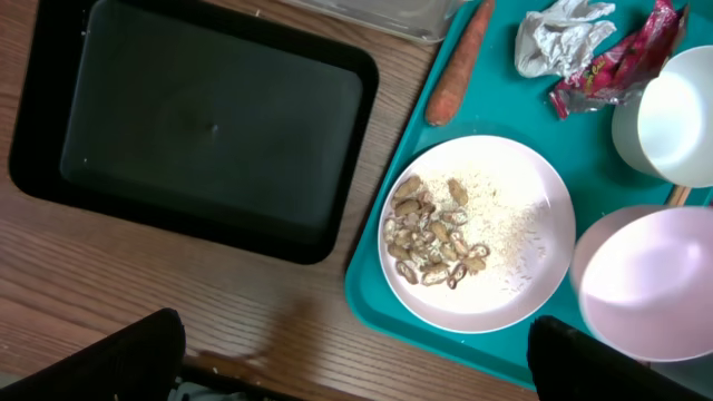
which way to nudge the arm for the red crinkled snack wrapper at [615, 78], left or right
Going by the photo, right.
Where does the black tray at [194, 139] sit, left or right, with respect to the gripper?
Left, judging by the image.
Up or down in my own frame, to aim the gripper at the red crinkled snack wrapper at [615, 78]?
Move up.
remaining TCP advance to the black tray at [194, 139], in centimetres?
Around 24.7 centimetres to go.
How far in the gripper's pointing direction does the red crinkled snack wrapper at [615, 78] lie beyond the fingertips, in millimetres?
268 millimetres ahead.
